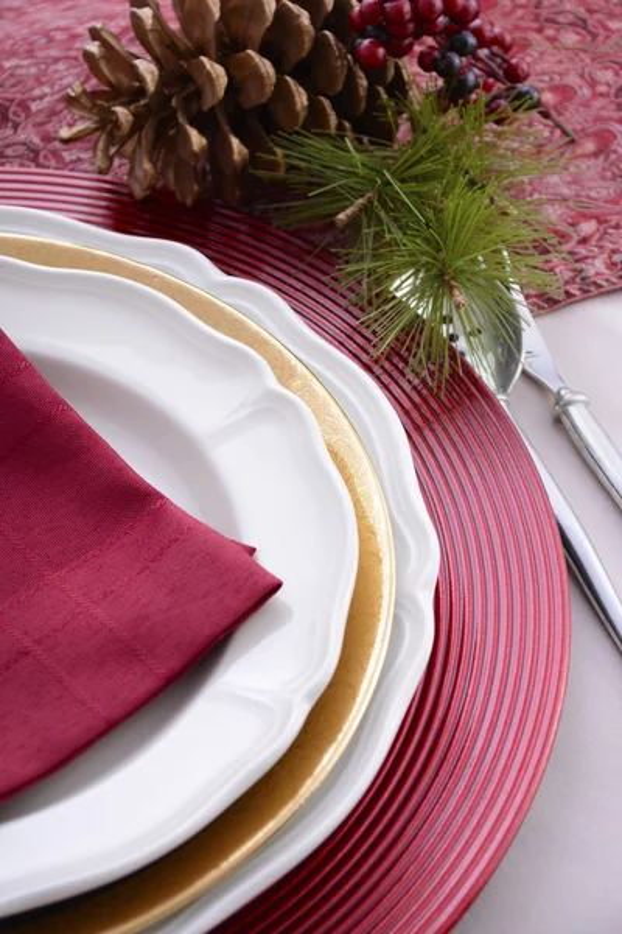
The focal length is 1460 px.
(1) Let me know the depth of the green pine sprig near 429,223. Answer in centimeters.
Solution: 51.8 cm
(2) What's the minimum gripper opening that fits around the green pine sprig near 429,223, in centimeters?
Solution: 8.9 cm
